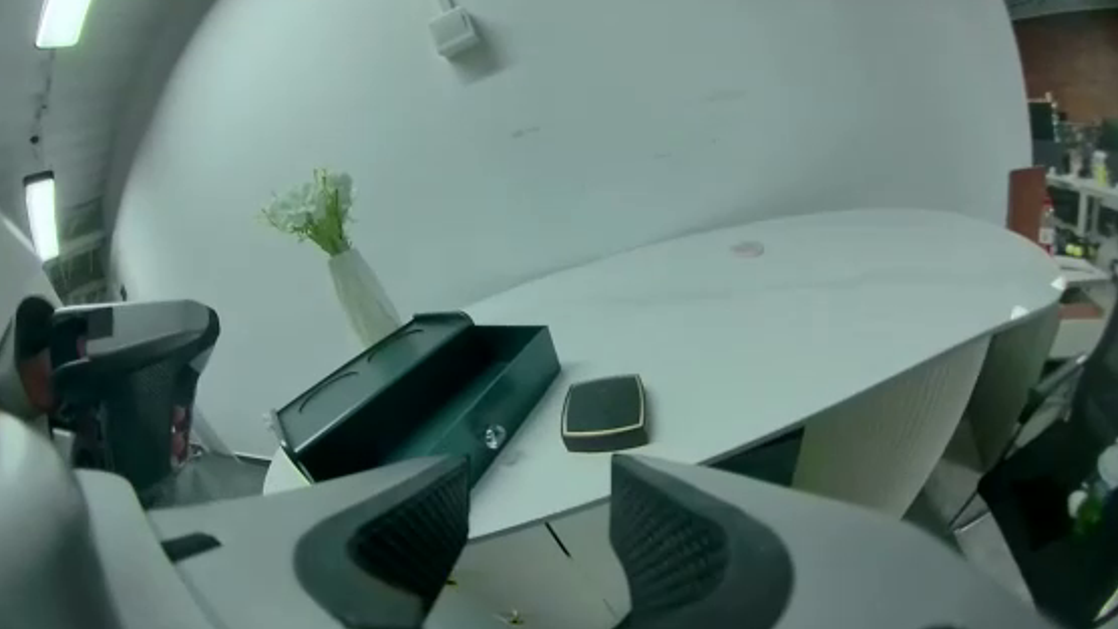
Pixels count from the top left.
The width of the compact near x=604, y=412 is 6.3 centimetres.
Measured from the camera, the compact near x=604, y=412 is 22.2 centimetres away.
